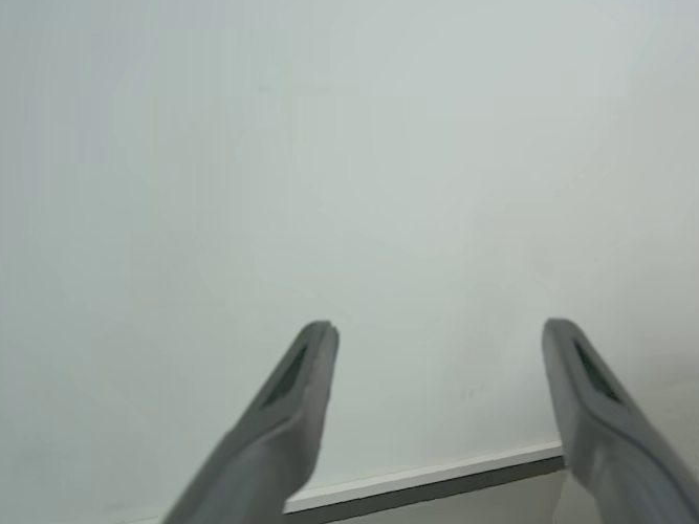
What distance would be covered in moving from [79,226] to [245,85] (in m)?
0.21

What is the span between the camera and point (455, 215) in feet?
2.11

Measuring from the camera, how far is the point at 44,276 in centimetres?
54.4

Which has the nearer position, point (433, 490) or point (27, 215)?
point (27, 215)

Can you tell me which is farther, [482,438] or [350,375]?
[482,438]

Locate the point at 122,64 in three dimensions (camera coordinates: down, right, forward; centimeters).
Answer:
(-17.6, -20.1, 49.8)

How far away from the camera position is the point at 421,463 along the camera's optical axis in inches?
31.07

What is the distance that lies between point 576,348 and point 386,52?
1.702 feet

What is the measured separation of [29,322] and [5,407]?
0.10 meters

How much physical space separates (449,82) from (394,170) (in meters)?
0.12

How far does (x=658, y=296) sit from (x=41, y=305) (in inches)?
34.29

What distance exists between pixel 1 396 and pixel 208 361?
0.677 ft

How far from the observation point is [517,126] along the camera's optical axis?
0.62 m

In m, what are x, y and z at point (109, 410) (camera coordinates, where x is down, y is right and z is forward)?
(0.170, -0.271, 0.612)

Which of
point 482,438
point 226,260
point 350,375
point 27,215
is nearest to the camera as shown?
point 27,215

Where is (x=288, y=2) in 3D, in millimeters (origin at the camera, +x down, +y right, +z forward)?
(-247, -56, 513)

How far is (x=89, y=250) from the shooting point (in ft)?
1.79

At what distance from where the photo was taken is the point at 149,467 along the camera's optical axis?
652 mm

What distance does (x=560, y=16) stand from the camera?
583mm

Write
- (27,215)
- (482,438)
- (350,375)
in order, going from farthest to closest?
(482,438), (350,375), (27,215)

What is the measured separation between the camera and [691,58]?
64.8 cm

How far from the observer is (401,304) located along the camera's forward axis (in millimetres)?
670

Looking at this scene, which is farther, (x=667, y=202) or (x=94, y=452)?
(x=667, y=202)
